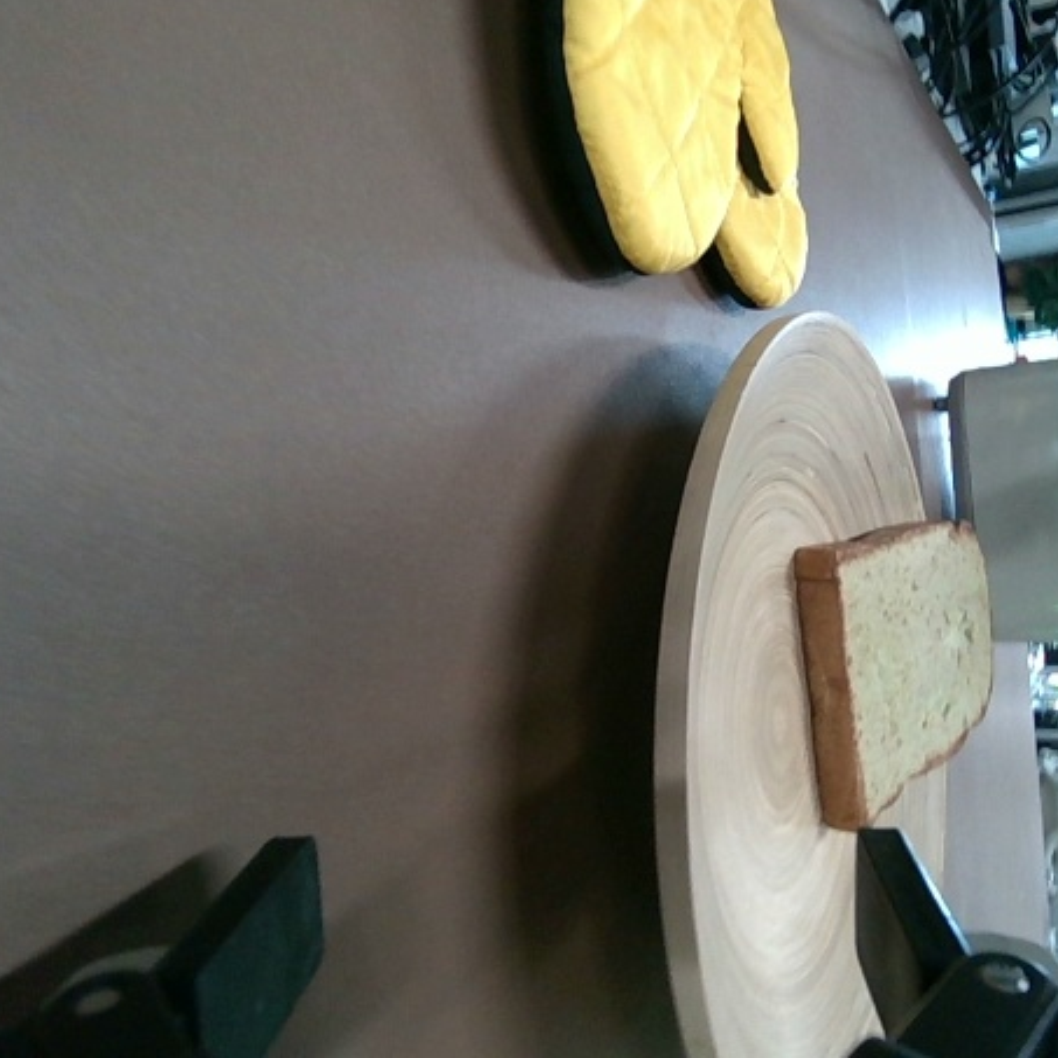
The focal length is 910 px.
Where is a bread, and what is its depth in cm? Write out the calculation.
Pixel: (893, 601)
Edges: (883, 530), (913, 775)
Span in pixels = sqrt((913 - 883)^2 + (775 - 530)^2) = 247 px
Physical span: about 11.5 cm
Depth = focal length * physical span / span in pixels = 910 * 11.5 / 247 = 42.4 cm
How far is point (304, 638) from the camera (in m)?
0.163
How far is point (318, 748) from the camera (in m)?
0.163
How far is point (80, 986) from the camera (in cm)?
10.4
